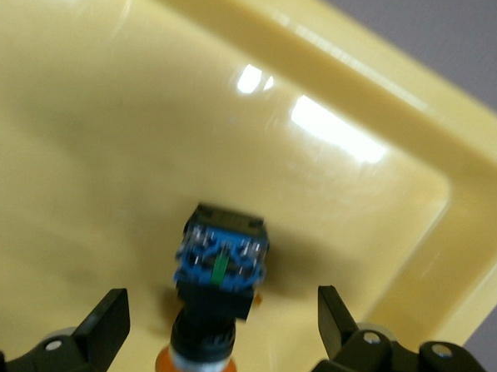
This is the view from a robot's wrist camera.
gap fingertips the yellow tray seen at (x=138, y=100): 0.103 m
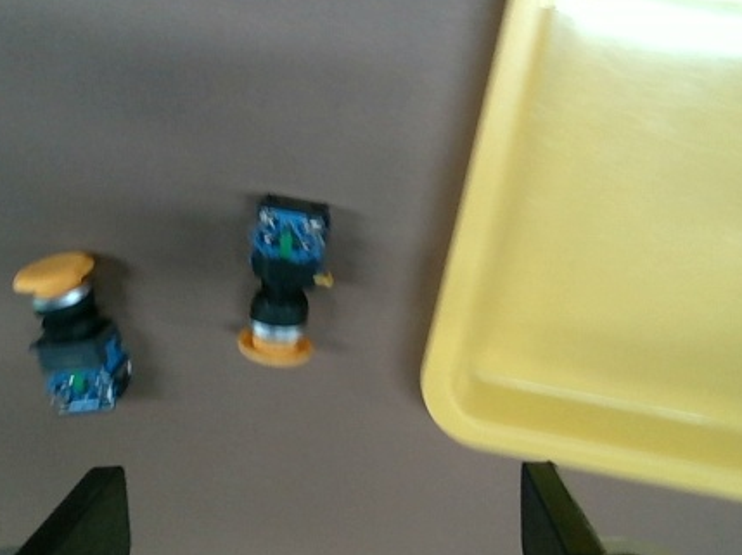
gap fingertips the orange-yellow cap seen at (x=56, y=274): 0.226 m
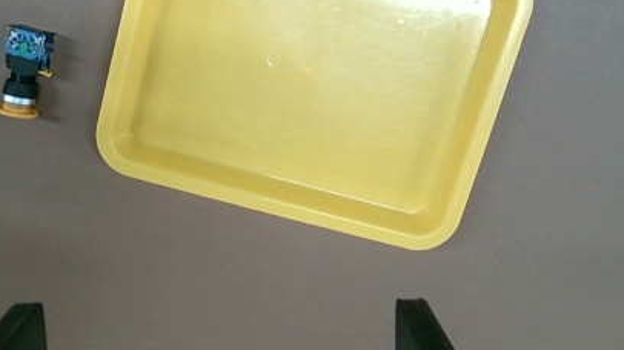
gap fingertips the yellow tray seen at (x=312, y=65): 0.384 m
